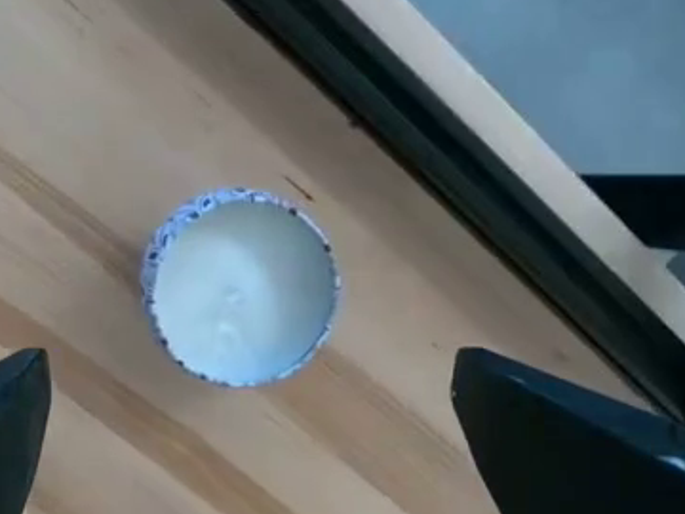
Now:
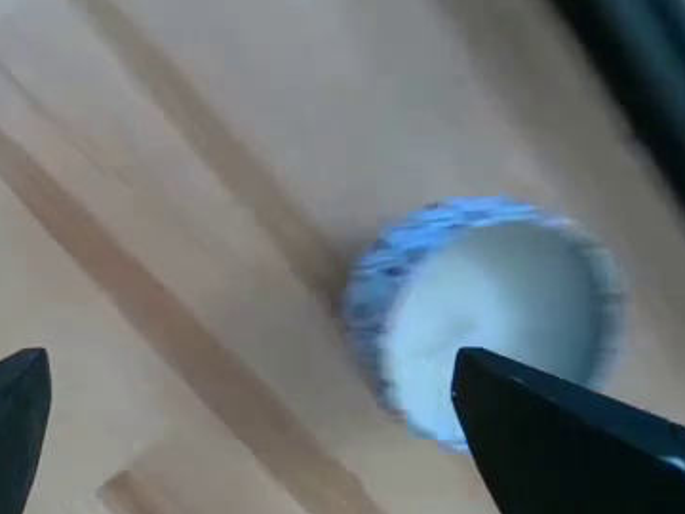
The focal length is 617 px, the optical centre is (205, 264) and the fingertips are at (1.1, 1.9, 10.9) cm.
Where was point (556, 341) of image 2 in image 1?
[305, 288]
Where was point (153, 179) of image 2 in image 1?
out of view
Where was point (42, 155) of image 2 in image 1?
out of view
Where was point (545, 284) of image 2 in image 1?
[281, 244]
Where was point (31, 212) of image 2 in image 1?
out of view
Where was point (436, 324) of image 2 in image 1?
[200, 289]
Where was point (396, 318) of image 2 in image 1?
[158, 288]
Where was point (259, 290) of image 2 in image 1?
[84, 290]
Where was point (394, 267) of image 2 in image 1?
[153, 252]
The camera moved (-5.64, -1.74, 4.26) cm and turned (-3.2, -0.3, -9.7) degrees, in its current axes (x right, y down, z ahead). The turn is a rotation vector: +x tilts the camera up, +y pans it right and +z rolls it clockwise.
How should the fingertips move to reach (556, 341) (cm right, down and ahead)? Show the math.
In image 1: (305, 288)
Lens distortion: small
Corrected for the turn = (305, 288) rotated by (3.2, 0.3, 9.7) degrees = (306, 270)
Parallax in x = 306 − 556 = -250 px
Pixels from centre = 306 − 205 = 101 px
Depth = (focal length × move right − pixels from centre × move ahead) ÷ parallax = (617 × (-5.64) − 101 × 4.26) ÷ (-250) = (-3479.88 − 430.26) ÷ (-250) = -3910.14 ÷ (-250) = 15.6 cm
Right of the camera = (x − centre x) × depth ÷ focal length = (556 − 205) × 15.6 ÷ 617 = 8.9 cm
Down from the camera = (y − centre y) × depth ÷ focal length = (341 − 264) × 15.6 ÷ 617 = 1.9 cm
Offset = (right, down, depth) − fingertips = (8.9, 1.9, 15.6) − (1.1, 1.9, 10.9) = (7.8, 0.0, 4.7) cm
If I closed now, would that point be between the fingertips? no
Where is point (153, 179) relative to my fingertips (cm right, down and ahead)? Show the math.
In image 1: out of view, so can't triangulate
Estimated depth ≈ 16.2 cm
Right of the camera = (x − centre x) × depth ÷ focal length = (153 − 205) × 16.2 ÷ 617 = -1.4 cm
Down from the camera = (y − centre y) × depth ÷ focal length = (179 − 264) × 16.2 ÷ 617 = -2.2 cm
Offset = (right, down, depth) − fingertips = (-1.4, -2.2, 16.2) − (1.1, 1.9, 10.9) = (-2.5, -4.1, 5.3) cm
If I closed now, would that point be between the fingertips? no
